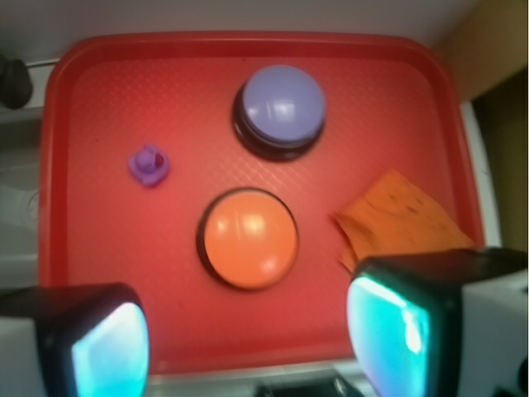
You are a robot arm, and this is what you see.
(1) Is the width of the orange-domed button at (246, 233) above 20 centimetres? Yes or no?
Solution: No
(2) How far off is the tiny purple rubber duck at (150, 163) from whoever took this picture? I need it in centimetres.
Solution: Somewhere near 22.4 centimetres.
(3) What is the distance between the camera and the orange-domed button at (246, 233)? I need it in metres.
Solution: Somewhere near 0.215 metres.
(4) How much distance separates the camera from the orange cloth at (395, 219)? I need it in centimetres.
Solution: Maybe 23.6 centimetres.
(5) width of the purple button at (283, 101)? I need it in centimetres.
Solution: Looks like 7.2 centimetres.
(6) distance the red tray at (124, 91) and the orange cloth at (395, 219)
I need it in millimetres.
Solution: Roughly 275 millimetres in a straight line.
